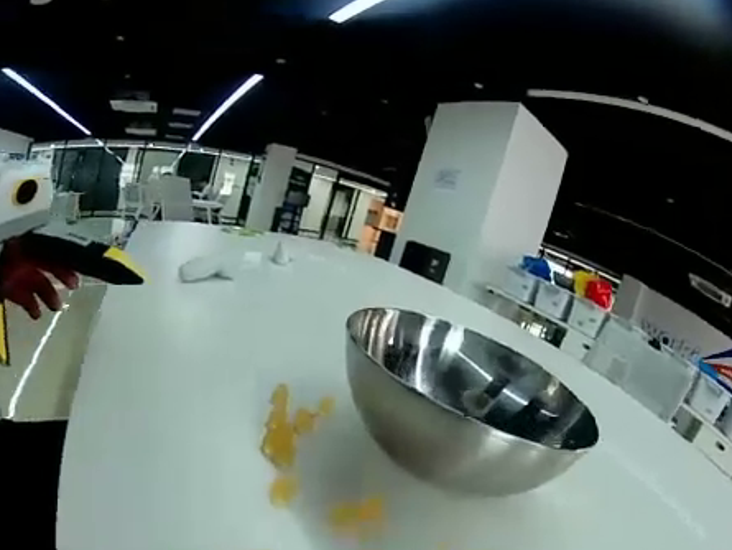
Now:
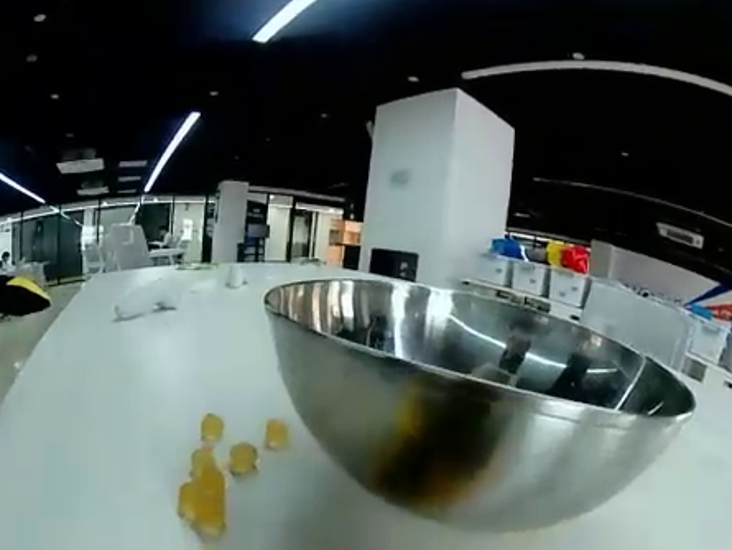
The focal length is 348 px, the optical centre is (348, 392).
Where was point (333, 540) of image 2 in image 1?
[359, 481]
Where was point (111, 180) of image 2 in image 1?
[160, 124]
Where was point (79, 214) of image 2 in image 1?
[123, 151]
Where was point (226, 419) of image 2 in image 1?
[290, 389]
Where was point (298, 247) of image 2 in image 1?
[334, 221]
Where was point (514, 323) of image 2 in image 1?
[502, 364]
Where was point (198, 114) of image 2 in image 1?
[260, 77]
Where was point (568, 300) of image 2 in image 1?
[584, 329]
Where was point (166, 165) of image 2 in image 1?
[219, 119]
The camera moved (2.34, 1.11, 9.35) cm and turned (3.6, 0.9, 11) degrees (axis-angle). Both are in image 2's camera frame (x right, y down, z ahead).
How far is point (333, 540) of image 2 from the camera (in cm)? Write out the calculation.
In image 1: (359, 481)
Lens distortion: too large to triangulate
Depth by eye ≈ 13.7 cm
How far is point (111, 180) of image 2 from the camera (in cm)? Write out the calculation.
In image 1: (160, 124)
Lens distortion: too large to triangulate
Depth by eye ≈ 456.4 cm
